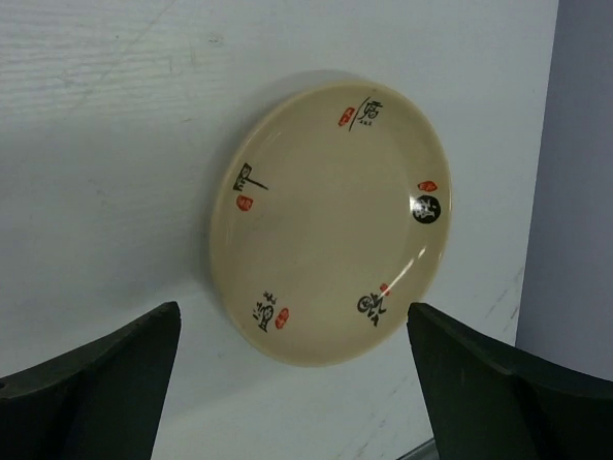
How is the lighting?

The lighting is dim, with a soft glare on part of the plate's rim.

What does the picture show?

A beige plate with black and red markings lies on a pale surface in front of two dark gripper fingers.

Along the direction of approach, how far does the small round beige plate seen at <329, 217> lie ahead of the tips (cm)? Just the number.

7.8

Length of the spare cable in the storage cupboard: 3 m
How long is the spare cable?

3 m

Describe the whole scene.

A round beige plate with black and red character-like markings around its rim sits on a pale surface. Two dark gripper fingers reach in from the bottom of the view. A plain grey area runs along the right side.

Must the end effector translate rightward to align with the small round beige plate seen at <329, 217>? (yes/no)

Yes

